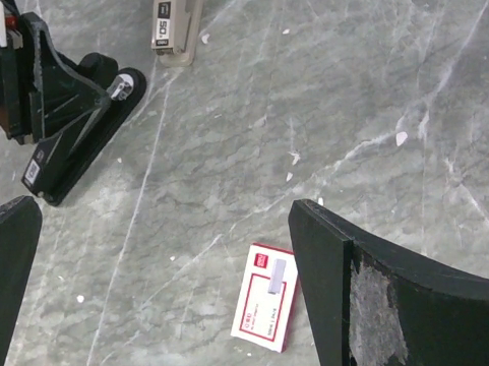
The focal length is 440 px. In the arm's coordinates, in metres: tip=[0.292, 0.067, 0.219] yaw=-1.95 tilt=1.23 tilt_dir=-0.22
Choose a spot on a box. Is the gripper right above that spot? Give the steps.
Box: pixel (269, 282)
Where the gripper would land: (289, 259)
Offset right in the image ≈ -0.013 m
Offset up in the image ≈ -0.016 m
Image right, in the arm's axes = (cos(yaw), sin(yaw)) = (cos(-1.95), sin(-1.95)) = (-0.370, -0.929)
Image up, in the arm's axes = (-sin(yaw), cos(yaw)) = (0.929, -0.370)
Move = offset right × image right + offset up × image up = -0.013 × (-0.370, -0.929) + (-0.016) × (0.929, -0.370) = (-0.010, 0.018) m
Target = tip + move = (0.292, 0.067) + (-0.010, 0.018) = (0.282, 0.085) m
Length of the move = √((-0.010)² + 0.018²) = 0.021 m
Lined up (within 0.02 m)? 0.021 ≥ 0.02, so no
